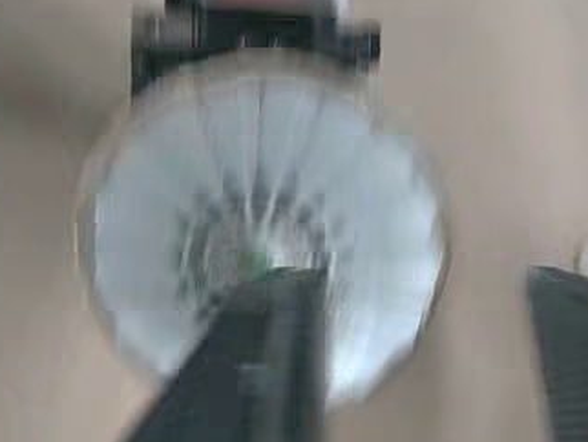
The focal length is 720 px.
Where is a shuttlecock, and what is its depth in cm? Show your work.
Position in the image: (260, 225)
Edge pixels: (86, 190), (446, 252)
Size in the image = √((446 − 86)² + (252 − 190)²) = 365 px
Real size ≈ 7.1 cm
Distance from the camera = focal length × real size ÷ size in the image = 720 × 7.1 ÷ 365 = 14.0 cm
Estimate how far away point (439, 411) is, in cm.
26.6
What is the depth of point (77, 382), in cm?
23.4
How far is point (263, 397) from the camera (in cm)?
6.6
